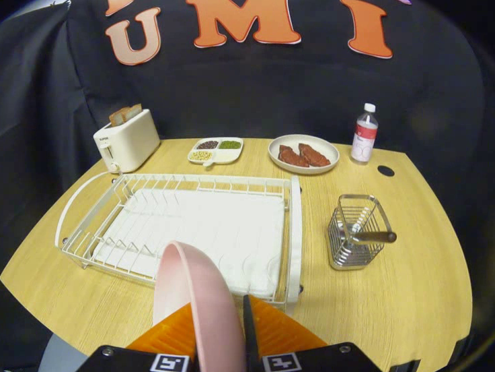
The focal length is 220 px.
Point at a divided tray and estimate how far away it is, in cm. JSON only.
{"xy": [216, 150], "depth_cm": 63.6}
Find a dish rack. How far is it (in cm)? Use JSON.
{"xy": [185, 226], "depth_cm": 42.1}
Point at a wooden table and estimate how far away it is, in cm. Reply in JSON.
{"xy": [393, 294], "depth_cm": 24.8}
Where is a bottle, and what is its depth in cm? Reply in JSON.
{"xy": [364, 133], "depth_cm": 45.2}
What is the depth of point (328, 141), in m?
0.661
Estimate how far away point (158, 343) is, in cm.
7.9
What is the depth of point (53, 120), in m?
0.701
